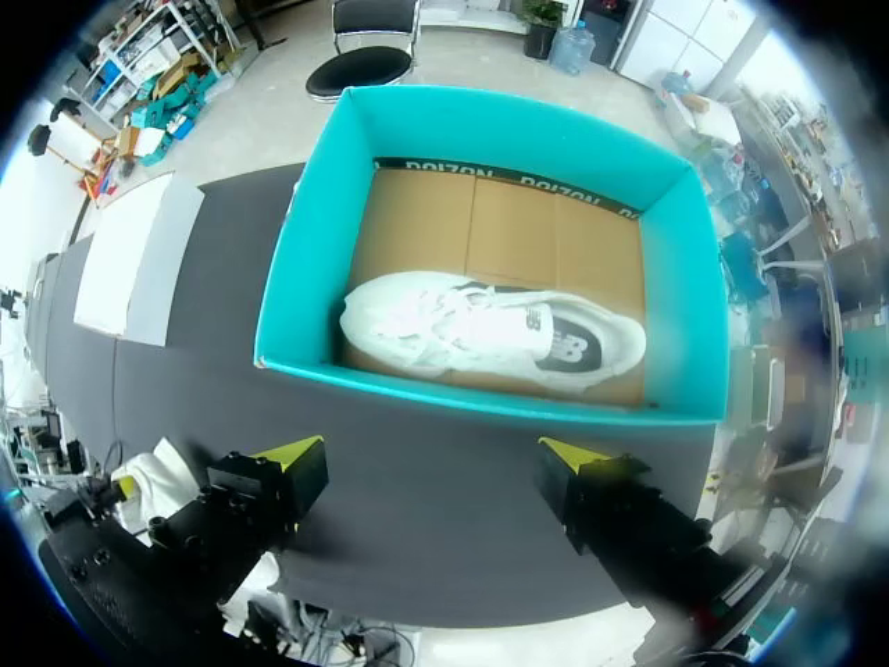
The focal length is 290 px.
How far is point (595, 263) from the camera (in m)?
0.34
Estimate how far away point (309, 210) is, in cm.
21.6
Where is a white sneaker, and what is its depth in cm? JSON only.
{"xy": [427, 323], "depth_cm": 24.1}
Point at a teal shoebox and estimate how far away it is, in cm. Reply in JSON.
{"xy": [378, 125], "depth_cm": 27.2}
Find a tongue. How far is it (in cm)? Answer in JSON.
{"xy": [522, 327], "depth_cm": 22.5}
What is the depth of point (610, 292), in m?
0.33
